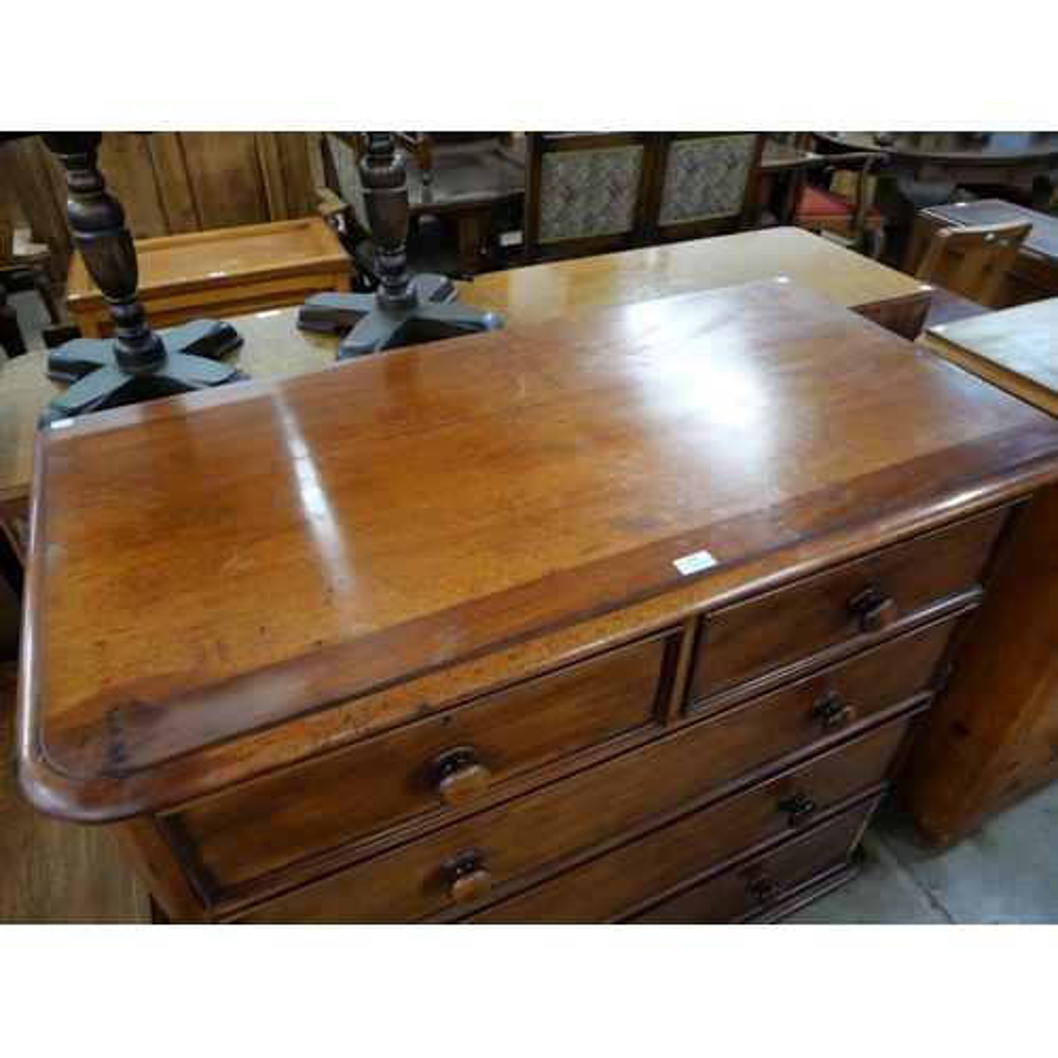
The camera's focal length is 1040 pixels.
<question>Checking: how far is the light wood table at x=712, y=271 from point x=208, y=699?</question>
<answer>I'd say 4.6 feet.</answer>
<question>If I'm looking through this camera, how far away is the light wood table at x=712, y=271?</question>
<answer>Close to 6.9 feet.</answer>
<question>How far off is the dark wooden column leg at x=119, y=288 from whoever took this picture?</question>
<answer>It's roughly 5.2 feet from the lens.</answer>
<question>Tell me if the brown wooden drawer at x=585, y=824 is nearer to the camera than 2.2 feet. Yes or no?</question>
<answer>No</answer>
